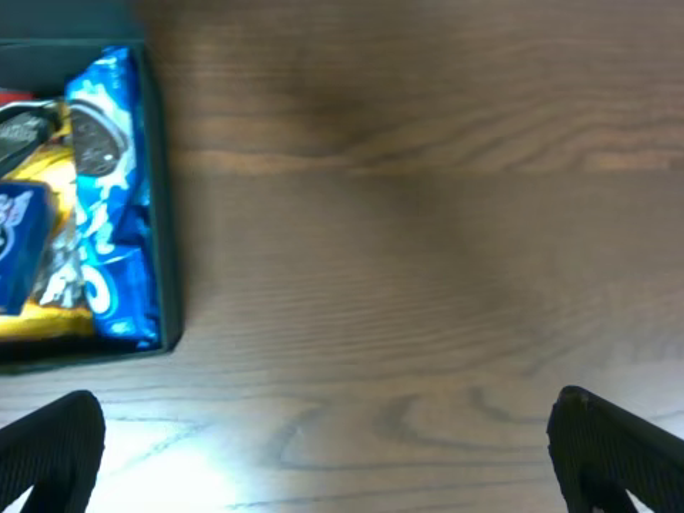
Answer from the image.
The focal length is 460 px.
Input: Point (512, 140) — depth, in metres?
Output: 0.412 m
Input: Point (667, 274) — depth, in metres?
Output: 0.447 m
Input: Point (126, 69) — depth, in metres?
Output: 0.259 m
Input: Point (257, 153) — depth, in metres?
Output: 0.354 m
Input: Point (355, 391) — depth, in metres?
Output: 0.365 m
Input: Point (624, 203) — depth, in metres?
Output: 0.439 m
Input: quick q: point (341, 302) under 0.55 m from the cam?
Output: yes
